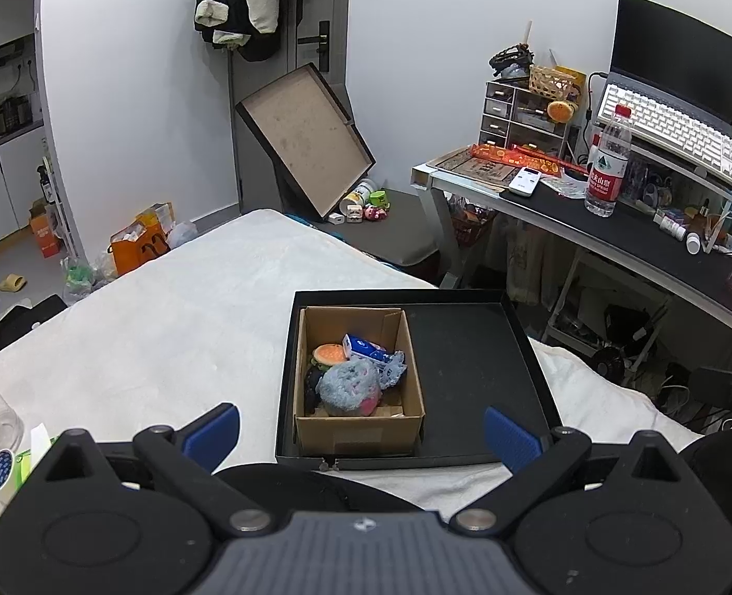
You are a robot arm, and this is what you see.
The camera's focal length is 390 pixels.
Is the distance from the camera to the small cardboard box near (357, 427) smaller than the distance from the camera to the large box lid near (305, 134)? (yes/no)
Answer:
Yes
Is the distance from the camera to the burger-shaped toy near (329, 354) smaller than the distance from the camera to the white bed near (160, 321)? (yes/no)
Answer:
Yes
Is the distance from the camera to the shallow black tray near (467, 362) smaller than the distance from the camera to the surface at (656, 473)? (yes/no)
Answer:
No
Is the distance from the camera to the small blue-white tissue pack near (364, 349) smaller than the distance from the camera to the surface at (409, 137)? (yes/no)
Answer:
Yes
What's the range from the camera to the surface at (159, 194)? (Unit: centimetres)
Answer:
It's roughly 159.7 centimetres from the lens.
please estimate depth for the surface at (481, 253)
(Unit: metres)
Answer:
Around 1.197 metres.
